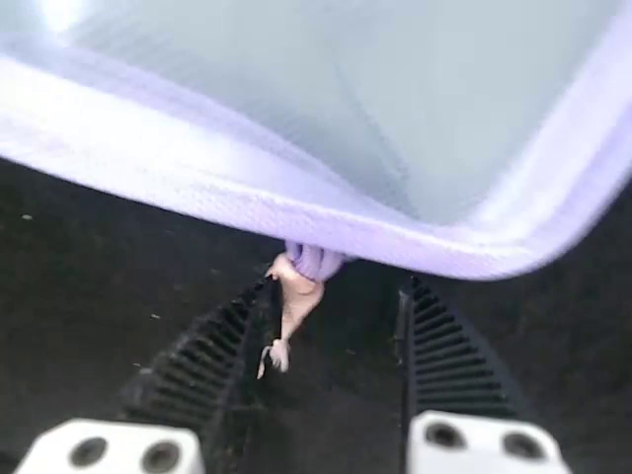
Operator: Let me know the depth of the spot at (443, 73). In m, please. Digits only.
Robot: 0.103
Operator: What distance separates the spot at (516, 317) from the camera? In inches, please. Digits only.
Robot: 5.2
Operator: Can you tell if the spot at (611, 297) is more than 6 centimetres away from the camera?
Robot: Yes
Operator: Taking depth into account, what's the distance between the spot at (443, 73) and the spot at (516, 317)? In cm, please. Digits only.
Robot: 7.4
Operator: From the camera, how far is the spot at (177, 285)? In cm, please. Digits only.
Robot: 13.4
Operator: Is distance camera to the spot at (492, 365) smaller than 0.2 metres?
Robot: Yes
